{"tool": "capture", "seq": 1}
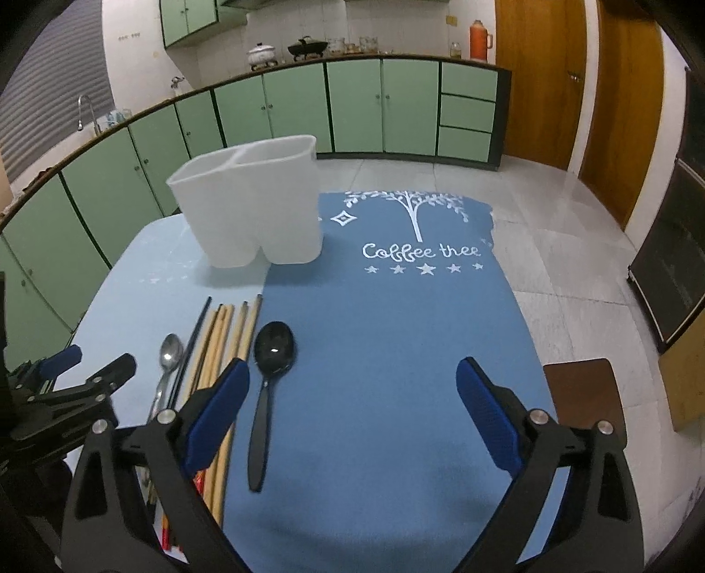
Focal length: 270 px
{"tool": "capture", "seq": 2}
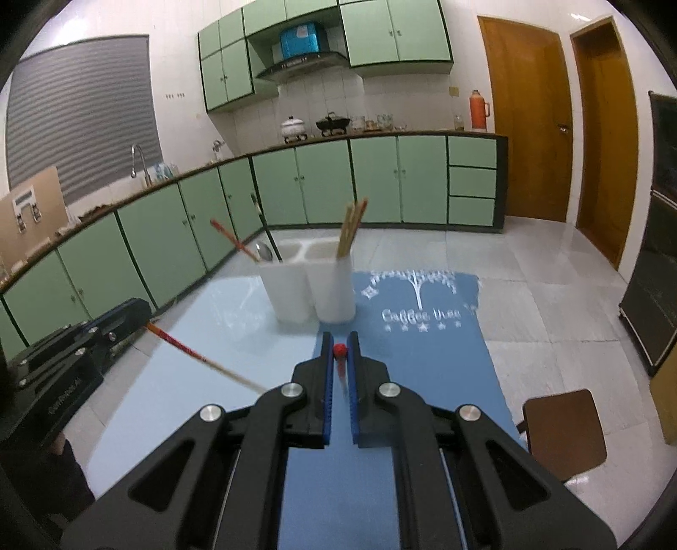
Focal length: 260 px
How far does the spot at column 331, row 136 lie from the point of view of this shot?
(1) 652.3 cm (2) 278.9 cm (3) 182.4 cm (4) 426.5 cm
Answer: 3
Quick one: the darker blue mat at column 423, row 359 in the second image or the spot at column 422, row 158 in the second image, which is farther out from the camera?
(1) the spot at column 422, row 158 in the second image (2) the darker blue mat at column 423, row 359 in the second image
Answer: 1
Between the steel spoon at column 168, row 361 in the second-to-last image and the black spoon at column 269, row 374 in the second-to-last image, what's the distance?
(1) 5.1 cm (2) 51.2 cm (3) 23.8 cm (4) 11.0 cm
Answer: 4
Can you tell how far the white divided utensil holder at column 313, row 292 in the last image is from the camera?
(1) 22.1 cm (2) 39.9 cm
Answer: 2
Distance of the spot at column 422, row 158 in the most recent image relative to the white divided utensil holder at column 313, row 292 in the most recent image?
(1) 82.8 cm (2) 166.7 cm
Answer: 2
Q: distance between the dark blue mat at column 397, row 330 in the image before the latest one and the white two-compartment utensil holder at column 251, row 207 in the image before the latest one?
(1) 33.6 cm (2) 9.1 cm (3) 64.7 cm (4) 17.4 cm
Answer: 4
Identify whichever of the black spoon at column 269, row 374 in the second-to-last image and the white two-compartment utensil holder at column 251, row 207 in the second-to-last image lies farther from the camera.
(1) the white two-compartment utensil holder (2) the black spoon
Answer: 1
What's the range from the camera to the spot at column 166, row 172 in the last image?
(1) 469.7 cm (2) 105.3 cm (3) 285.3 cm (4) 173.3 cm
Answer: 4
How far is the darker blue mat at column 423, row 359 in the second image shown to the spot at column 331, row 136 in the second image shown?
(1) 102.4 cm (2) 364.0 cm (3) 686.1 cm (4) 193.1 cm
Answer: 4
